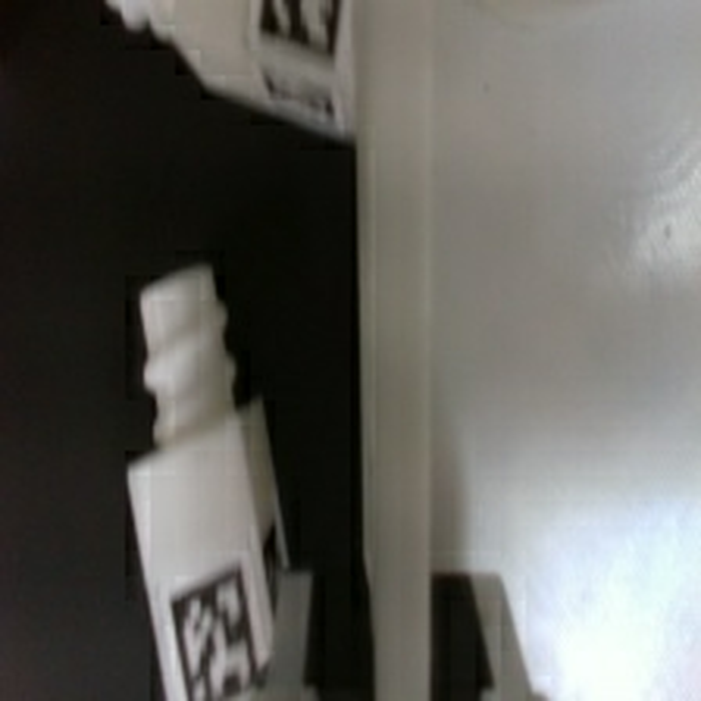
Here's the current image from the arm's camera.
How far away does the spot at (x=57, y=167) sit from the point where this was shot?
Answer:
approximately 6.2 inches
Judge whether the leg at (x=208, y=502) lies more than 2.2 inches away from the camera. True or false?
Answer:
true
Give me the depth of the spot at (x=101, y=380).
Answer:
approximately 6.2 inches
